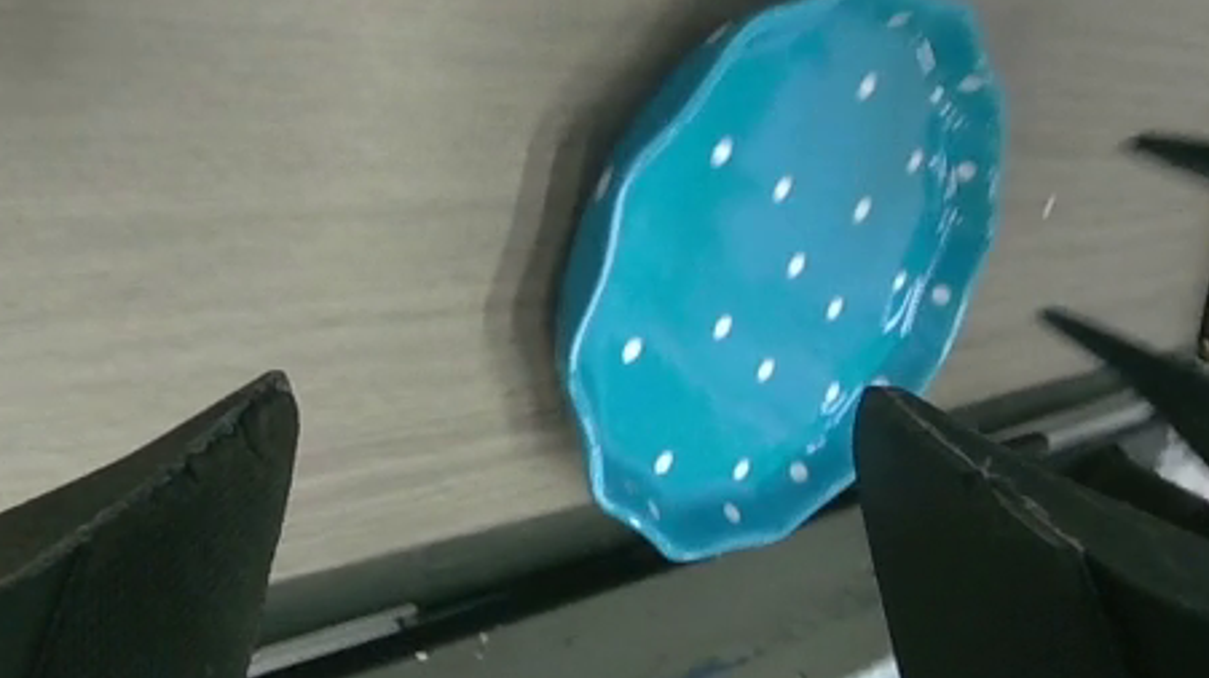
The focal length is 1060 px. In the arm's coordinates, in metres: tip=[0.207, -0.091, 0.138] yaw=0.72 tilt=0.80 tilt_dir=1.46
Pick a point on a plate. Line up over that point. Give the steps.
Plate: pixel (778, 253)
Where the gripper would land: (268, 185)
Gap right in the image ≈ 0.163 m
Gap up in the image ≈ -0.052 m
Image right, in the arm's axes = (cos(yaw), sin(yaw)) = (cos(0.72), sin(0.72)) = (0.752, 0.659)
Image up, in the arm's axes = (-sin(yaw), cos(yaw)) = (-0.659, 0.752)
Move = gap right · image right + gap up · image up = 0.163 · (0.752, 0.659) + (-0.052) · (-0.659, 0.752) = (0.157, 0.068) m
New position = tip + move = (0.207, -0.091) + (0.157, 0.068) = (0.364, -0.023) m
Distance to move = √(0.157² + 0.068²) = 0.171 m
Lined up before the move (within 0.02 m)? 0.171 ≥ 0.02, so no
